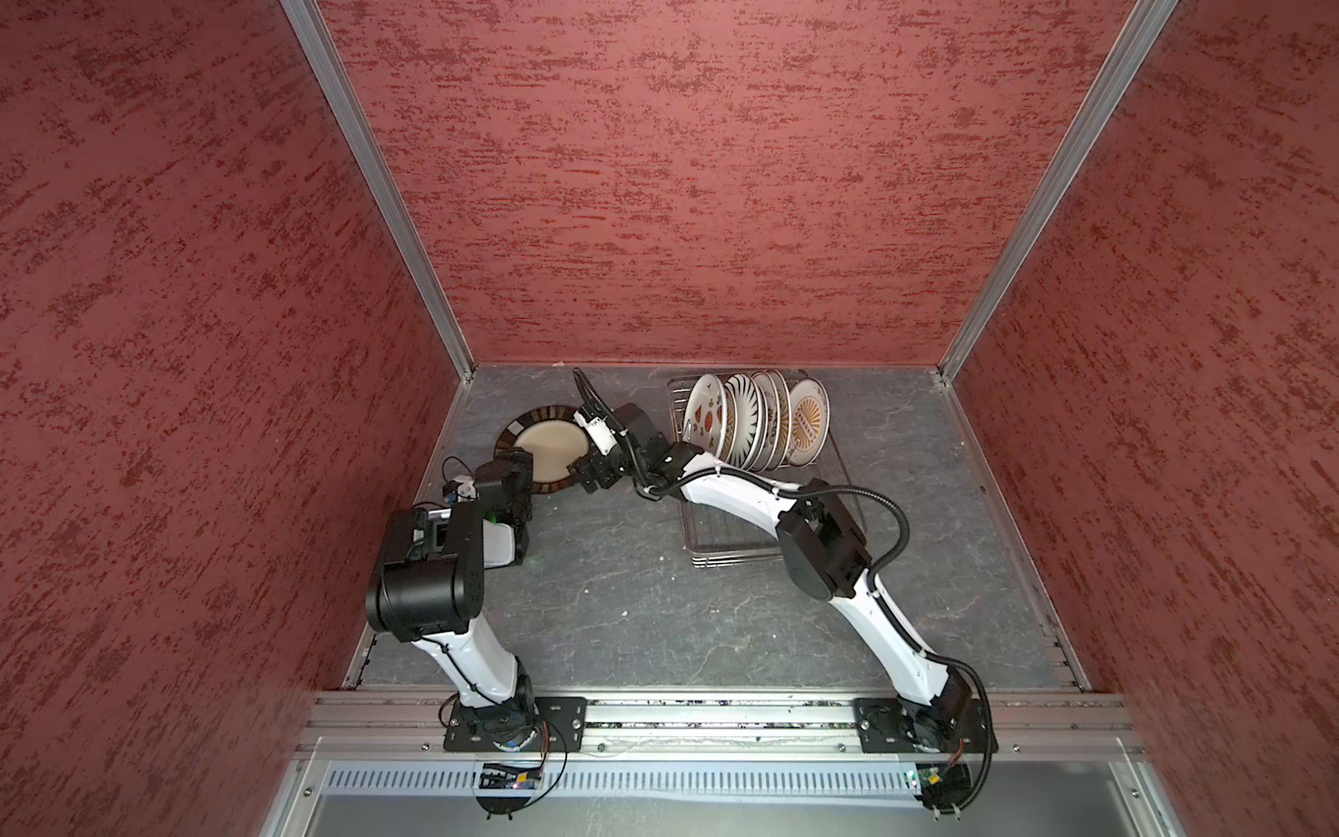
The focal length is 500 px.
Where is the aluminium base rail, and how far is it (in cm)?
(615, 727), 76.5 cm
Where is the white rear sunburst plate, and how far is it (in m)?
(810, 413), 1.011 m
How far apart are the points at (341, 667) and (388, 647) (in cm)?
8.4
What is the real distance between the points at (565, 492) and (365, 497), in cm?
34.7
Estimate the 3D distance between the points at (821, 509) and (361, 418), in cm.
78.8
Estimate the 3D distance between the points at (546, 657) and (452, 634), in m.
0.34
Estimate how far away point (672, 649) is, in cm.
82.8
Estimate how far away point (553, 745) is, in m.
0.73
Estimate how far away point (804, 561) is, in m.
0.59
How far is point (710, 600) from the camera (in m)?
0.88
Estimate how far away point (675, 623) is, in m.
0.86
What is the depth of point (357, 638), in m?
0.88
